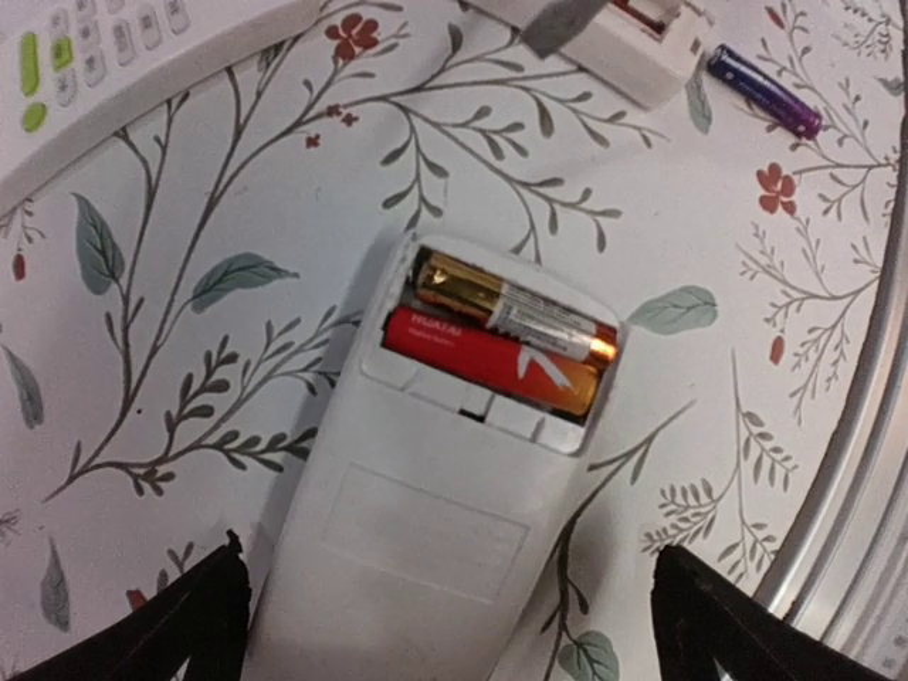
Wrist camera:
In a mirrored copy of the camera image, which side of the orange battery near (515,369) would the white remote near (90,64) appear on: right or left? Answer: Right
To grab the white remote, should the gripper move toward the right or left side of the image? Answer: Left
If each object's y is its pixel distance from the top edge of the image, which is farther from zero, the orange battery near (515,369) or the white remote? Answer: The orange battery
